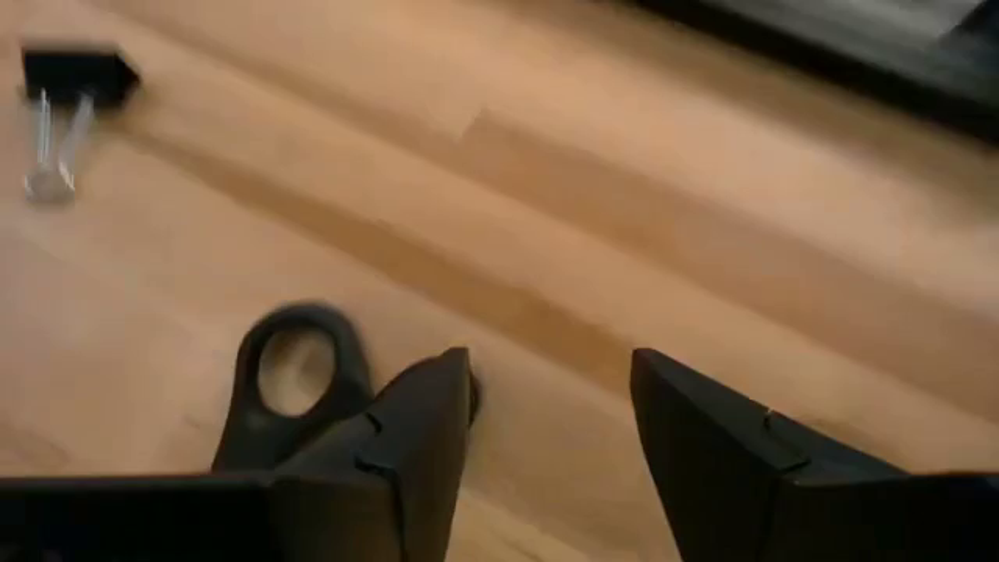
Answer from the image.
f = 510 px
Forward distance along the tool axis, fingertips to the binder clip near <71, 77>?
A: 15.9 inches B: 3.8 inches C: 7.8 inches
B

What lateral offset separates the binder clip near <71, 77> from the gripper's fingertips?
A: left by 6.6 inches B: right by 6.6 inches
A

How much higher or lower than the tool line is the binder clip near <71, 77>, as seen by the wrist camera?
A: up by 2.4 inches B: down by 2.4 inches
A

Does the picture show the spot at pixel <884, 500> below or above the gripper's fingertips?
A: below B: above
A

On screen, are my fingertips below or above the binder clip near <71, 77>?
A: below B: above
A

